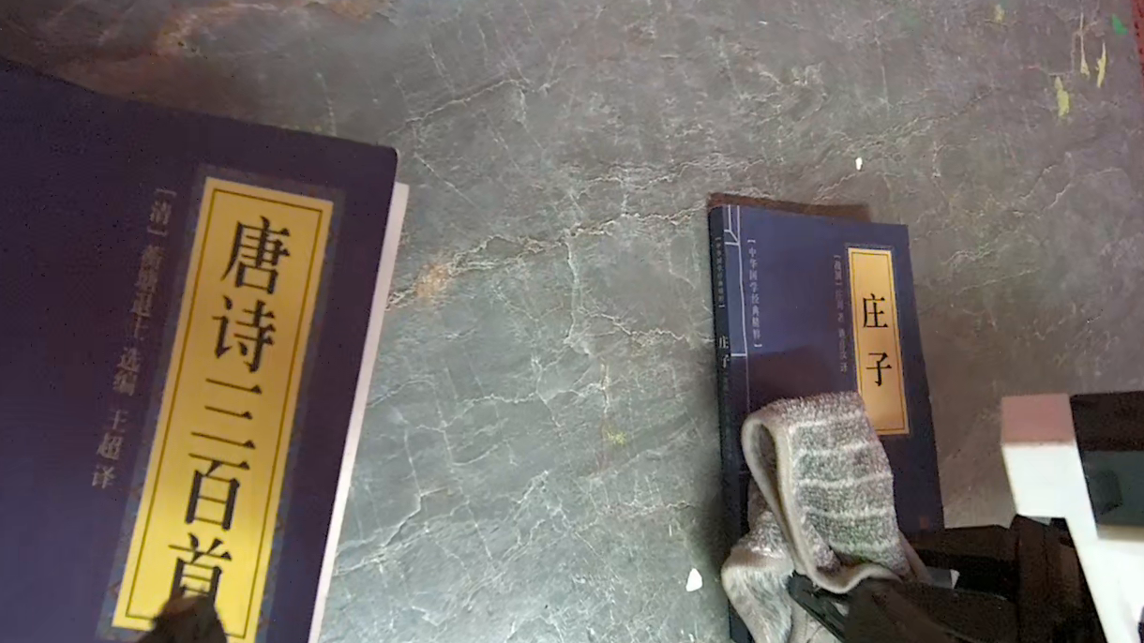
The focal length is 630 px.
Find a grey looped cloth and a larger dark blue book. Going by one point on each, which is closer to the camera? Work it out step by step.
Grey looped cloth: at (821, 482), depth ≈ 26.7 cm
Larger dark blue book: at (15, 306), depth ≈ 13.4 cm
Depths: 13.4 < 26.7
Closer to the camera: larger dark blue book
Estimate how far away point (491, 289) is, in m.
0.249
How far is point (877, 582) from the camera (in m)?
0.262
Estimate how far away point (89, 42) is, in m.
0.194
